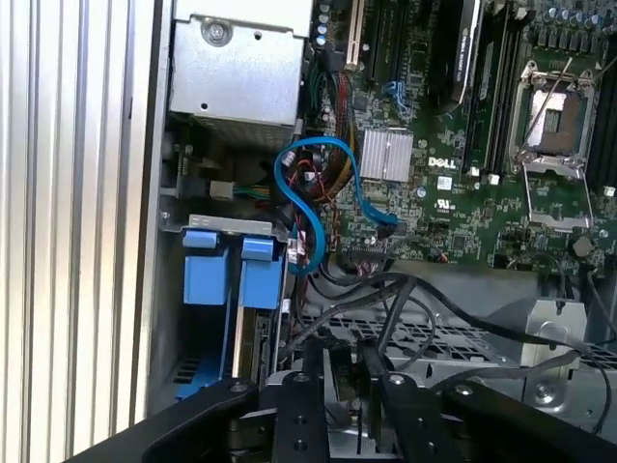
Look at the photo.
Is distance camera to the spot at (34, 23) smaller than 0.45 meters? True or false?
True
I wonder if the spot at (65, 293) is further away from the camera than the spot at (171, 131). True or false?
True
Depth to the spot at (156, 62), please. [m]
Around 0.182 meters
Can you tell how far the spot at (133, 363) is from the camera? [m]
Around 0.197 meters
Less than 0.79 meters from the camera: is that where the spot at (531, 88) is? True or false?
True
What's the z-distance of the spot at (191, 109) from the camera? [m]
Around 0.189 meters
